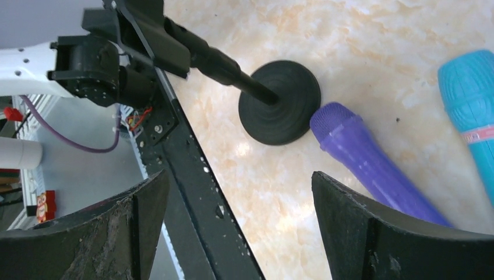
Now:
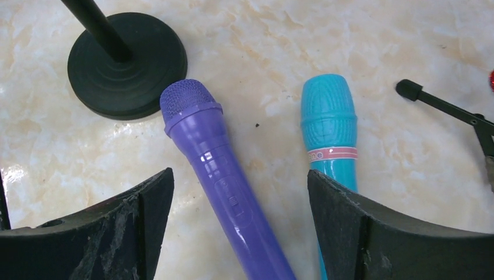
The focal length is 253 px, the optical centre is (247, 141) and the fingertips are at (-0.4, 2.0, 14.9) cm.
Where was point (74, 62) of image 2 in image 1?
[243, 114]
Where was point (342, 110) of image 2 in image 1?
[491, 87]
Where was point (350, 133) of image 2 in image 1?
out of view
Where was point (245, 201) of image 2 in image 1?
[405, 191]
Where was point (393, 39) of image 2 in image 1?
out of view
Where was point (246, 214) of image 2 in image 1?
[409, 202]
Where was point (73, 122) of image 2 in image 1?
[253, 154]
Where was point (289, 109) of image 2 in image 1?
[427, 95]
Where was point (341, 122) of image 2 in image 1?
[492, 100]
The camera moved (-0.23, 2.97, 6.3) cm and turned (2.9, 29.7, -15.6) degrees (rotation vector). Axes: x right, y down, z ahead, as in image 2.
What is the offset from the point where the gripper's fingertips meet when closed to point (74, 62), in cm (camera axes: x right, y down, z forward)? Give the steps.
In image 1: (243, 114)
Lens distortion: small
Without the rotation = (243, 114) rotated by (-2.9, -29.7, 15.6) degrees = (107, 104)
Disparity in y = 104 - 62 = 42 px
Pixels from centre = 104 - 141 = -37 px
Depth = (focal length * move down - pixels from centre * move ahead) / disparity = (253 * 2.97 - (-37) * 6.3) / 42 = (751.41 - (-233.1)) / 42 = 984.51 / 42 = 23.4 cm
Right of the camera ≈ -16.2 cm
Down from the camera ≈ -7.4 cm
Offset = (right, down, depth) - fingertips = (-16.2, -7.4, 23.4) - (-0.4, 2.0, 14.9) = (-15.8, -9.4, 8.5) cm
Would the fingertips close on that exact spot? no
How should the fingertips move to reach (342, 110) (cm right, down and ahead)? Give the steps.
In image 1: (491, 87)
Lens distortion: small
Without the rotation = (491, 87) rotated by (-2.9, -29.7, 15.6) degrees = (314, 147)
Disparity in y = 147 - 110 = 37 px
Pixels from centre = 147 - 141 = 6 px
Depth = (focal length * move down - pixels from centre * move ahead) / disparity = (253 * 2.97 - 6 * 6.3) / 37 = (751.41 - 37.8) / 37 = 713.61 / 37 = 19.3 cm
Right of the camera = (x - centre x) * depth / focal length = (342 - 247) * 19.3 / 253 = 7.2 cm
Down from the camera = (y - centre y) * depth / focal length = (110 - 141) * 19.3 / 253 = -2.4 cm
Offset = (right, down, depth) - fingertips = (7.2, -2.4, 19.3) - (-0.4, 2.0, 14.9) = (7.6, -4.4, 4.4) cm
Would the fingertips close on that exact spot? no
